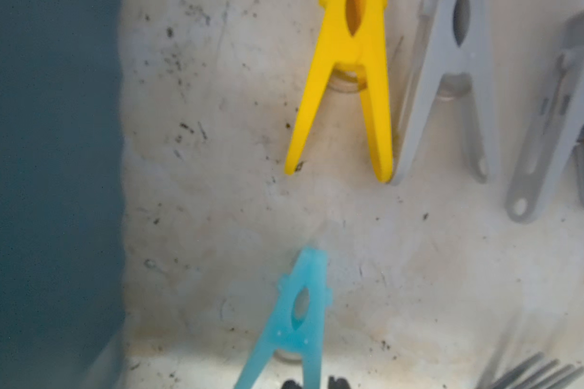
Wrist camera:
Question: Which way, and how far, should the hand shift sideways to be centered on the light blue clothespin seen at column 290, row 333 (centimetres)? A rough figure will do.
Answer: 1 centimetre left

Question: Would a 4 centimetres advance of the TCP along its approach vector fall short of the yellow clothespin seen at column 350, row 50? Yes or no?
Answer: no

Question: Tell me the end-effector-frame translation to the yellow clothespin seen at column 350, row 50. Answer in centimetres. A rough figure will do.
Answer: 1 centimetre right, 8 centimetres up and 2 centimetres forward

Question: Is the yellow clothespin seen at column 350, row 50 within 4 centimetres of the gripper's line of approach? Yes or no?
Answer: no

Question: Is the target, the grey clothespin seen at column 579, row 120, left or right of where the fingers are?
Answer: right

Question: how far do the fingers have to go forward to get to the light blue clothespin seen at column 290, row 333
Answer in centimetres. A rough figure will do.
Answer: 1 centimetre

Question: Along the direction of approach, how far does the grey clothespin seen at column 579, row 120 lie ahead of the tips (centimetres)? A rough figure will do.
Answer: 3 centimetres

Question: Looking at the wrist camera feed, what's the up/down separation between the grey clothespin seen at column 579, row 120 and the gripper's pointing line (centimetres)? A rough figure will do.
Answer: 7 centimetres up

